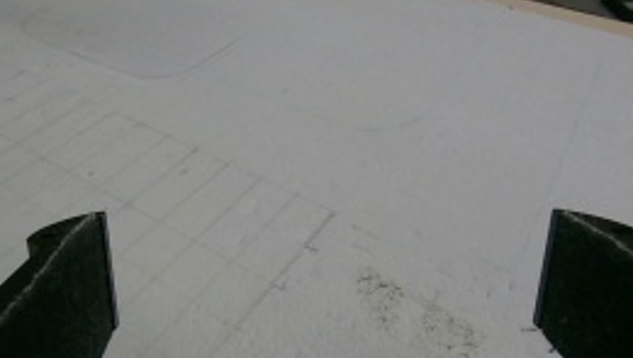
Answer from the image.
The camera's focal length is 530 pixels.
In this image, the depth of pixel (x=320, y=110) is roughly 29.3 cm.
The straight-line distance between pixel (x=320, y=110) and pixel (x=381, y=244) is 9.9 cm.
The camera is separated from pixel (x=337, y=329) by 18.8 cm.
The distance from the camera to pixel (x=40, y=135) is 26.3 cm.
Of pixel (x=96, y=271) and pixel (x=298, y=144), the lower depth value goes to pixel (x=96, y=271).
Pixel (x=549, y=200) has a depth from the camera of 24.9 cm.
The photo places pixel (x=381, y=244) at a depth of 22.1 cm.
